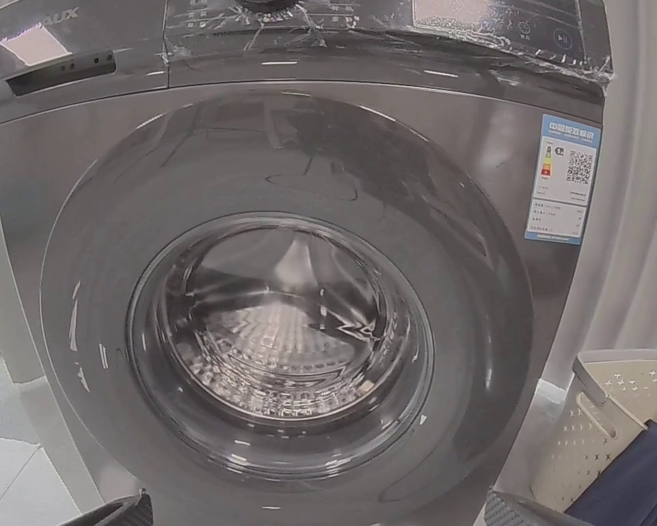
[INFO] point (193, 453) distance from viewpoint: 37.1cm.
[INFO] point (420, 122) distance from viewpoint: 27.5cm.
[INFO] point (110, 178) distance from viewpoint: 25.7cm.
